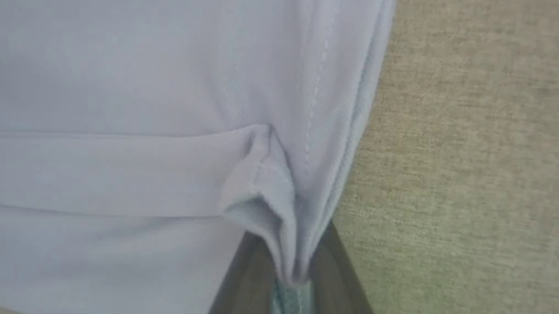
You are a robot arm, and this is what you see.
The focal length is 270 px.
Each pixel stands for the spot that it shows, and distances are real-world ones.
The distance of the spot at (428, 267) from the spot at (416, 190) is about 3 cm.
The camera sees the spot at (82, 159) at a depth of 12 cm.
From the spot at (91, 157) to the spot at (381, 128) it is 12 cm.
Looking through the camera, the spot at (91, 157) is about 12 cm away.
